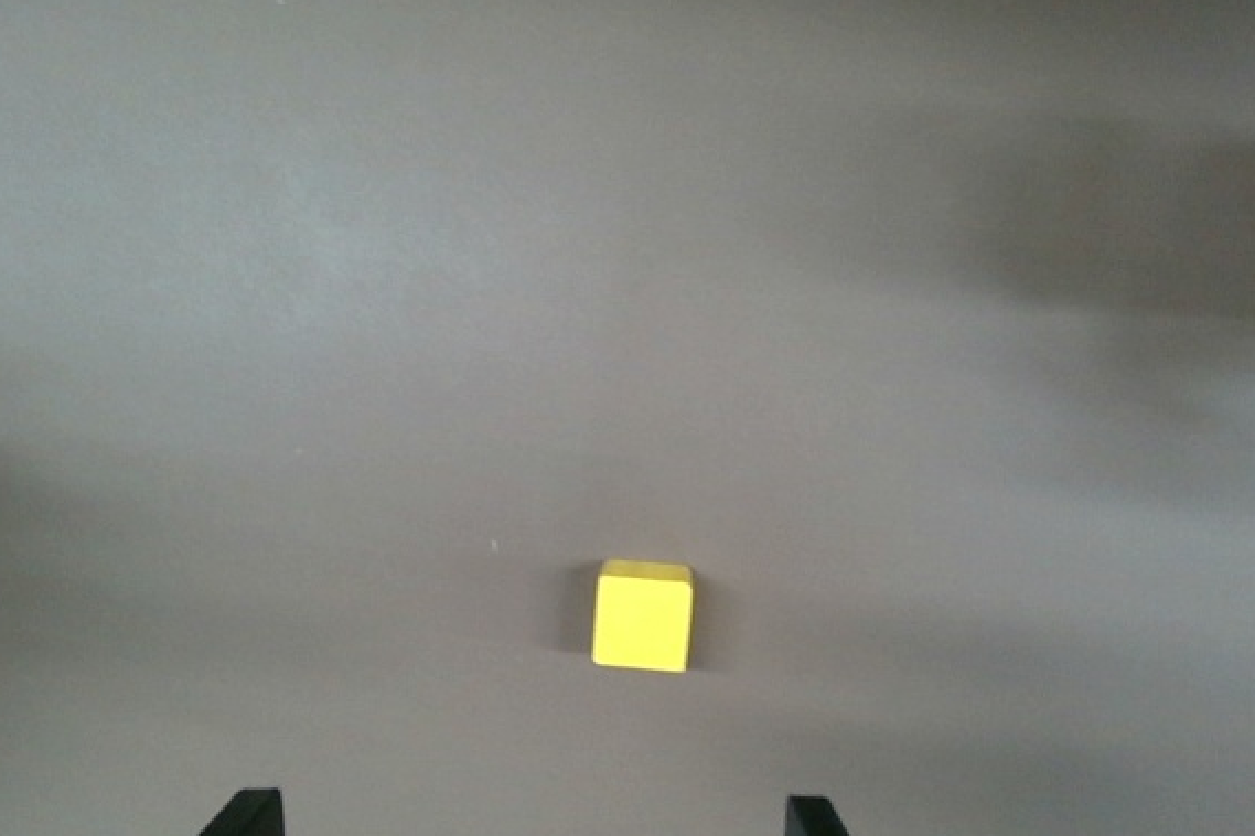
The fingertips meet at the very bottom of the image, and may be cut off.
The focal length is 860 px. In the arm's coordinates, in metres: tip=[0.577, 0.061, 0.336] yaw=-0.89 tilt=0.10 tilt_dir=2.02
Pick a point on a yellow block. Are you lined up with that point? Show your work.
Yellow block: pixel (645, 596)
Spot straight below the gripper: (629, 554)
Offset right in the picture: about 0.010 m
Offset up in the picture: about -0.016 m
Picture right, in the arm's axes = (cos(yaw), sin(yaw)) = (cos(-0.89), sin(-0.89)) = (0.629, -0.777)
Picture up, in the arm's axes = (-sin(yaw), cos(yaw)) = (0.777, 0.629)
Move = offset right * picture right + offset up * picture up = 0.010 * (0.629, -0.777) + (-0.016) * (0.777, 0.629) = (-0.006, -0.018) m
New position = tip + move = (0.577, 0.061) + (-0.006, -0.018) = (0.571, 0.043) m
Length of the move = sqrt((-0.006)^2 + (-0.018)^2) = 0.019 m
Lined up (within 0.02 m)? 0.019 < 0.02, so yes
